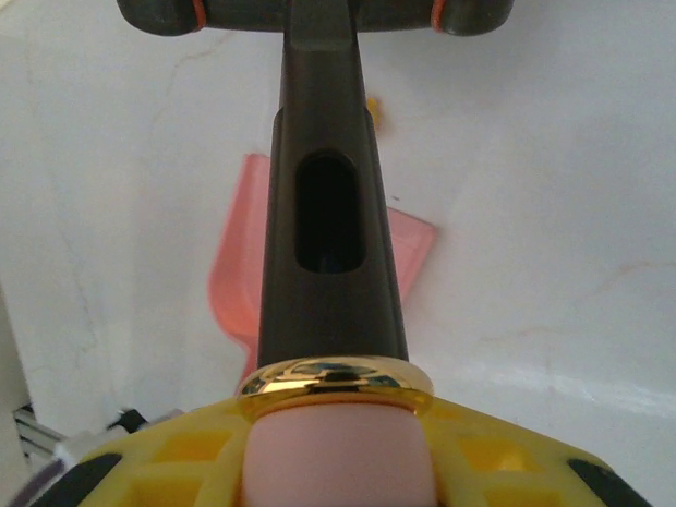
<question>How far is it from the point at (151, 65) over to the point at (245, 37), in metres?</question>
<answer>0.099m</answer>
<question>What's the distance from my viewpoint to the point at (288, 352), in metres?</question>
<answer>0.068m</answer>
<question>From this vantage point, how far off is the point at (569, 27), in metres?</question>
<answer>0.194m</answer>
<question>Camera distance of the point at (141, 461), in metres?</question>
<answer>0.061m</answer>
<question>Estimate how far from the lens the point at (245, 37) is. (in metres)</question>
<answer>0.283m</answer>
